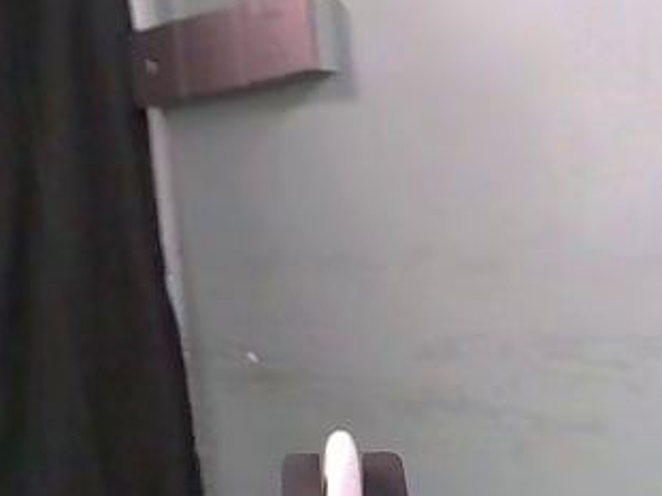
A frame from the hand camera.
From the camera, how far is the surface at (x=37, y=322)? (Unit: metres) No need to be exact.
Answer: 0.92m
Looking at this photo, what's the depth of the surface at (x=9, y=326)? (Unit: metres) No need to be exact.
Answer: 0.90m
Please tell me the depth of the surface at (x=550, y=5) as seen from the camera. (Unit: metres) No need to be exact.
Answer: 0.70m
